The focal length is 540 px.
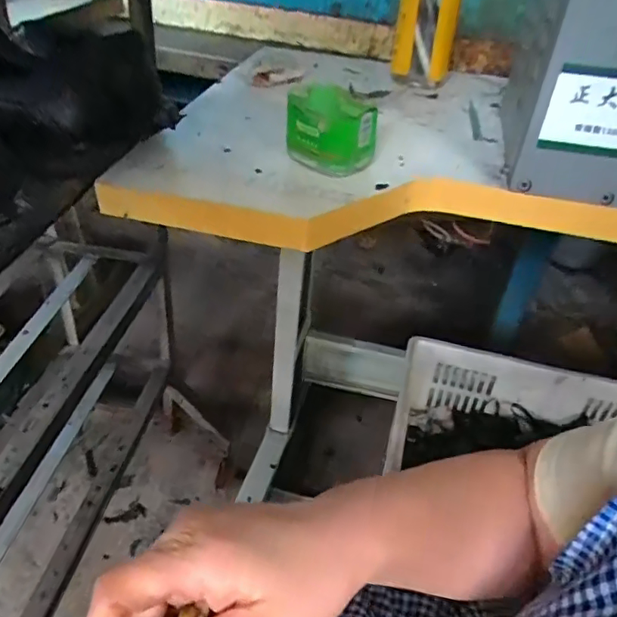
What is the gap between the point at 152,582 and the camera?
0.698 feet

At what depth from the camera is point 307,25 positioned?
110.7 centimetres

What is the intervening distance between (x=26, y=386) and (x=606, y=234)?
3.632 feet

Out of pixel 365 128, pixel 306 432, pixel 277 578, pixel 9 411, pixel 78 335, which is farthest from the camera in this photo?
pixel 306 432

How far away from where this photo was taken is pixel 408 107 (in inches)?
29.05

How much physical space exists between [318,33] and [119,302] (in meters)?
0.688

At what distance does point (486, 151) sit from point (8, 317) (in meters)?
1.290

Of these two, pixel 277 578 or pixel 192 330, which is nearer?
pixel 277 578

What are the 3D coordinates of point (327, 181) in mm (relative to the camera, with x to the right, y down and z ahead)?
(19, -131, 556)

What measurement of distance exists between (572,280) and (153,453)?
125.8 centimetres

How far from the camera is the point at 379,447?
1.287 metres

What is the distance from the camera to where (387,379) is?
1.162m

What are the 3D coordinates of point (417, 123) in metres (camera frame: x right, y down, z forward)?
(0.142, -0.241, 0.701)

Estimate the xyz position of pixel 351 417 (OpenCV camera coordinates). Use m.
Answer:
(0.101, 0.252, 1.249)

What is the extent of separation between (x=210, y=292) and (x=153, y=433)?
343 mm

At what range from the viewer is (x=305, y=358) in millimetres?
1148

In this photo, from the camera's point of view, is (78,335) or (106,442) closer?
(78,335)

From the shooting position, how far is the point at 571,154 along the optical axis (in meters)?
0.519

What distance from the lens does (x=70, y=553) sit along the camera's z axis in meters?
0.707

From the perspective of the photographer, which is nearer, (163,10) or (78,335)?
(78,335)

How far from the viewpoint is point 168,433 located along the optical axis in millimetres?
1109

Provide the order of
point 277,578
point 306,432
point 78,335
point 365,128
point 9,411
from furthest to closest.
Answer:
point 306,432 > point 9,411 > point 78,335 > point 365,128 > point 277,578

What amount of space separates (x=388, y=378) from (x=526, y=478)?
78.4cm
